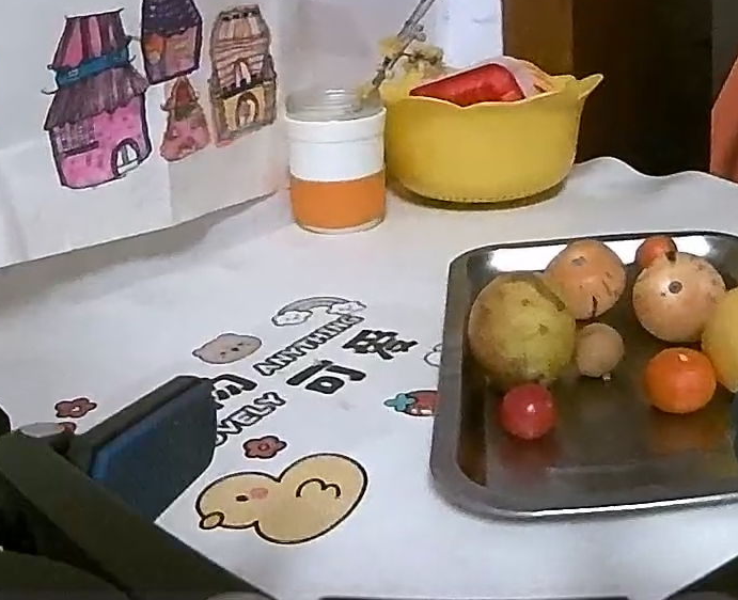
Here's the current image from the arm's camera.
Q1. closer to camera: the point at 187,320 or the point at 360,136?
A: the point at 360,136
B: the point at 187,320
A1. B

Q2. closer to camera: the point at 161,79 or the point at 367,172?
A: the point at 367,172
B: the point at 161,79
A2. B

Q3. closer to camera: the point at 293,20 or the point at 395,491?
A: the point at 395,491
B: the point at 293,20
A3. A

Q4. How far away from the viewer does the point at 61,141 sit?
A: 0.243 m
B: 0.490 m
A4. B

